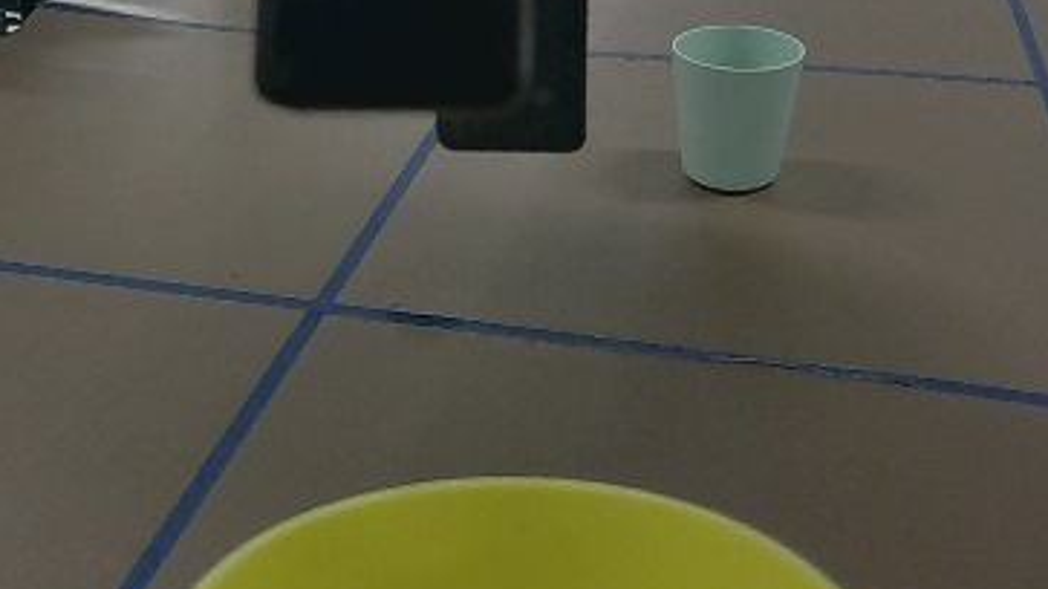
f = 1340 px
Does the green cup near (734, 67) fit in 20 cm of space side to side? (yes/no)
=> yes
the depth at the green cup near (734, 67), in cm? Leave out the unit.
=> 82.8
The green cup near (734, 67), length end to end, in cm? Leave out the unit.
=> 10.4
